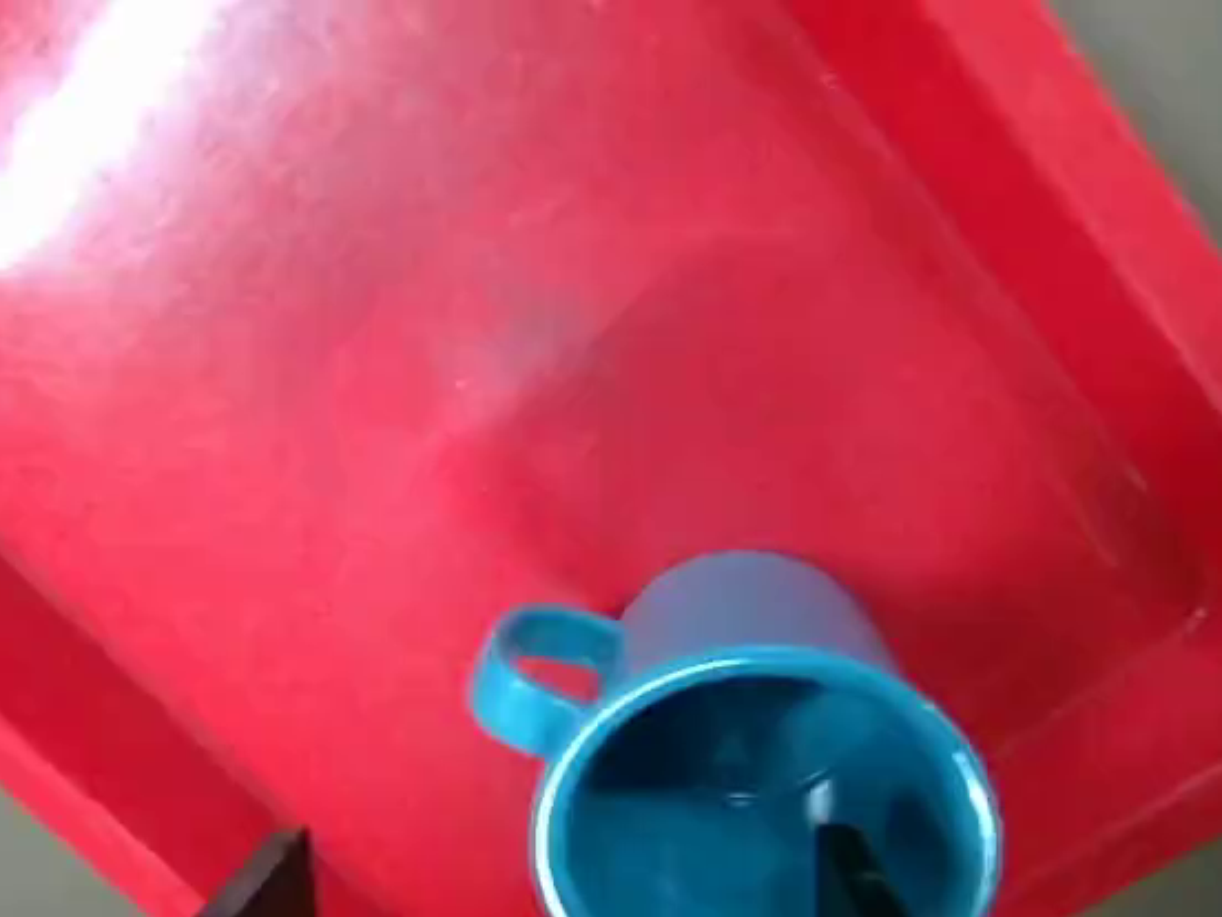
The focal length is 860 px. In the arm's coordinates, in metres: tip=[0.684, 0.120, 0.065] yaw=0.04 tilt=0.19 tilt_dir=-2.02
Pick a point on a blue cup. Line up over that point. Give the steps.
Blue cup: pixel (756, 718)
Where the gripper would land: (571, 835)
Offset right in the picture ≈ 0.037 m
Offset up in the picture ≈ -0.003 m
Picture right, in the arm's axes = (cos(yaw), sin(yaw)) = (cos(0.04), sin(0.04)) = (0.999, 0.040)
Picture up, in the arm's axes = (-sin(yaw), cos(yaw)) = (-0.040, 0.999)
Move = offset right · picture right + offset up · picture up = 0.037 · (0.999, 0.040) + (-0.003) · (-0.040, 0.999) = (0.037, -0.002) m
Goal = tip + move = (0.684, 0.120) + (0.037, -0.002) = (0.721, 0.118) m
Length of the move = √(0.037² + (-0.002)²) = 0.037 m
Lined up already (within 0.02 m)? 0.037 ≥ 0.02, so no
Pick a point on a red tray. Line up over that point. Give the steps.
Red tray: pixel (346, 331)
Where the gripper would land: (571, 835)
Offset right in the picture ≈ -0.056 m
Offset up in the picture ≈ 0.086 m
Picture right, in the arm's axes = (cos(yaw), sin(yaw)) = (cos(0.04), sin(0.04)) = (0.999, 0.040)
Picture up, in the arm's axes = (-sin(yaw), cos(yaw)) = (-0.040, 0.999)
Move = offset right · picture right + offset up · picture up = -0.056 · (0.999, 0.040) + 0.086 · (-0.040, 0.999) = (-0.059, 0.084) m
Goal = tip + move = (0.684, 0.120) + (-0.059, 0.084) = (0.625, 0.204) m
Length of the move = √((-0.059)² + 0.084²) = 0.103 m
Lined up already (within 0.02 m)? 0.103 ≥ 0.02, so no
